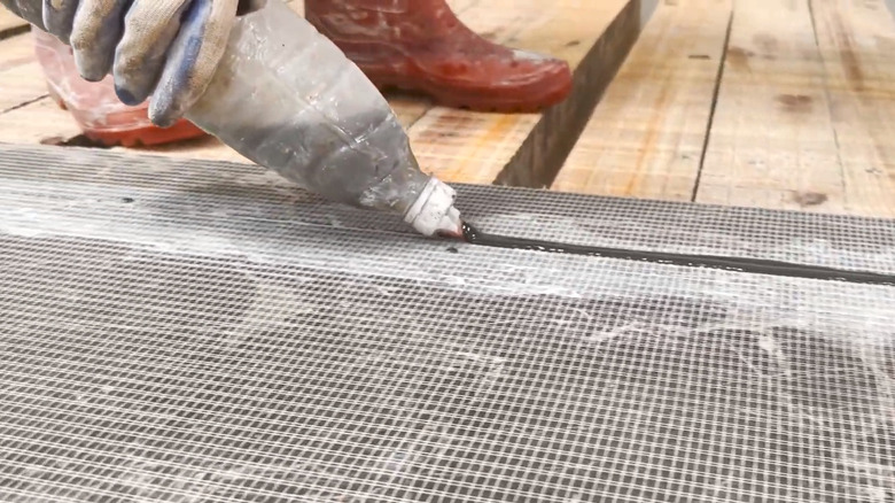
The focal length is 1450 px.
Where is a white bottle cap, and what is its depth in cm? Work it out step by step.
Location: (435, 210)
Endpoints: (429, 178), (438, 232)
Apparent size = √((438 - 429)² + (232 - 178)²) = 55 px
Real size ≈ 3.1 cm
Distance from the camera = focal length × real size / apparent size = 1450 × 3.1 / 55 = 81.7 cm
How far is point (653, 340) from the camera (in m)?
0.73
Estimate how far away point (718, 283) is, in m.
0.78
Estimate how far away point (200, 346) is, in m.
0.72
